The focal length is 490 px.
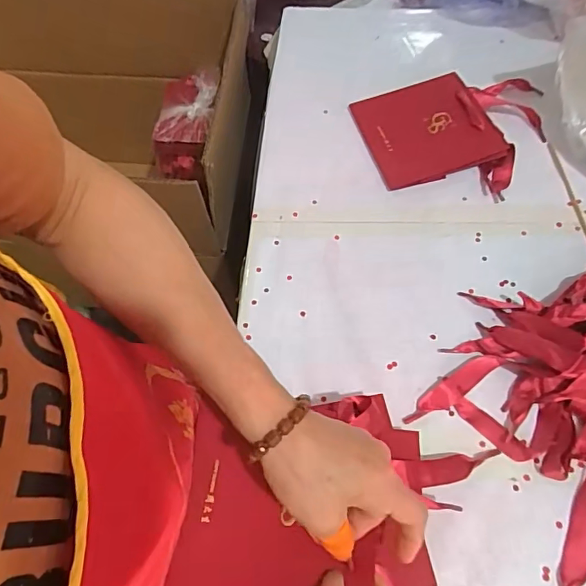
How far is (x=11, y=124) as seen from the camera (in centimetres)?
23.9

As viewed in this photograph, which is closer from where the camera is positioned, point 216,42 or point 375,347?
point 375,347

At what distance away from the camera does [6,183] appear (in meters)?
0.235

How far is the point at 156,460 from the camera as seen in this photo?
10.04 inches

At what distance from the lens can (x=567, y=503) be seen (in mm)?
395

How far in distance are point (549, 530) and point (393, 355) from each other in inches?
7.21

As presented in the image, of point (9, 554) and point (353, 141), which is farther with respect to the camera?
point (353, 141)

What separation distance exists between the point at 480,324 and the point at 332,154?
0.888ft

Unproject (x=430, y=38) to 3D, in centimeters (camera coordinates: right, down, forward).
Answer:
(19.8, -36.7, 70.9)

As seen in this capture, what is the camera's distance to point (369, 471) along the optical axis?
276mm

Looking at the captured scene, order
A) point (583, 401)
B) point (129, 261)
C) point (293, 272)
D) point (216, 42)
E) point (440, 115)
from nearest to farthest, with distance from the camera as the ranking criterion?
point (129, 261), point (583, 401), point (293, 272), point (440, 115), point (216, 42)

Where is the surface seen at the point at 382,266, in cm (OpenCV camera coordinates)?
(9.1, -2.7, 50.4)

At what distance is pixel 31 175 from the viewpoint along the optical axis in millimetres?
249

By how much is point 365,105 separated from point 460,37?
0.702ft

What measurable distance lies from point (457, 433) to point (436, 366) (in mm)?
61

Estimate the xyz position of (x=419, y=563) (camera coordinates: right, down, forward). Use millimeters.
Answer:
(89, 191, 348)

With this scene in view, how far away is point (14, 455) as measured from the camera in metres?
0.144

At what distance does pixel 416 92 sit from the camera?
612mm

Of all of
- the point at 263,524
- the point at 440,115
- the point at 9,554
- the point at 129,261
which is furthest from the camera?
the point at 440,115

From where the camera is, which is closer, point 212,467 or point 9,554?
point 9,554

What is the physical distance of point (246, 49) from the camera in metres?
0.808

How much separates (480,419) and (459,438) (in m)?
0.026

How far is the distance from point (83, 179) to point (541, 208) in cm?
46.7
